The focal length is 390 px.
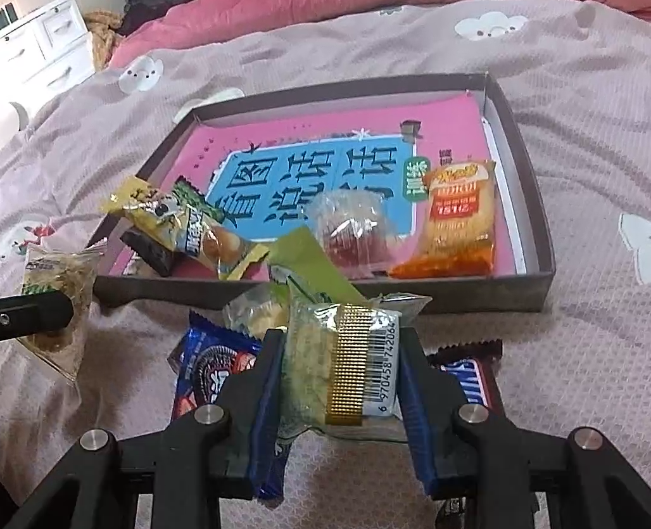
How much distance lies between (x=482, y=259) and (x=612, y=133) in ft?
0.621

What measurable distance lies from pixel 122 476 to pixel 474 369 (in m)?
0.138

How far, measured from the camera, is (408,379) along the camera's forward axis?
9.3cm

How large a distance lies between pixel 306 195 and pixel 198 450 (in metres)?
0.222

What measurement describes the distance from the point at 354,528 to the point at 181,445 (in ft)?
0.326

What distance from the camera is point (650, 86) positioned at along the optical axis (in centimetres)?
24.0

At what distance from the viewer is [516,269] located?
0.191 metres

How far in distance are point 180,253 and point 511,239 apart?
0.698 feet

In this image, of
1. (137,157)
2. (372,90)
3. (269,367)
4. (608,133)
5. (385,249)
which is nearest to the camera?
(269,367)

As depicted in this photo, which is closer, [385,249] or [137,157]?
[385,249]

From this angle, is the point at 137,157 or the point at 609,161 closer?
the point at 609,161

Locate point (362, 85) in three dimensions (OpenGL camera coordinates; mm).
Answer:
(33, 162, -326)

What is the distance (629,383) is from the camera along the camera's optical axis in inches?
5.03

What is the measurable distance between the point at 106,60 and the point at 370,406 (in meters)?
1.799

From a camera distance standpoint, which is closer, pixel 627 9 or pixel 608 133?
pixel 608 133

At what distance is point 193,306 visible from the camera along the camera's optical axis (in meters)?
0.224

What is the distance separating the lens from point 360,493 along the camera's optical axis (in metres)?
0.140

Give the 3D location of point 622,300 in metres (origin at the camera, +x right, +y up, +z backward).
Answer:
(0.148, -0.021, -0.154)

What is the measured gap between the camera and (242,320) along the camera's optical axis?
0.186m

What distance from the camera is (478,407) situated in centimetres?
8.0

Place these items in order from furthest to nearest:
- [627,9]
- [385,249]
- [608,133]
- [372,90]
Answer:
[627,9] → [372,90] → [608,133] → [385,249]

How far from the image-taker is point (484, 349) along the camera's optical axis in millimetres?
163

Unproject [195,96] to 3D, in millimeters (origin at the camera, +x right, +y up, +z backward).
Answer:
(-168, 211, -443)
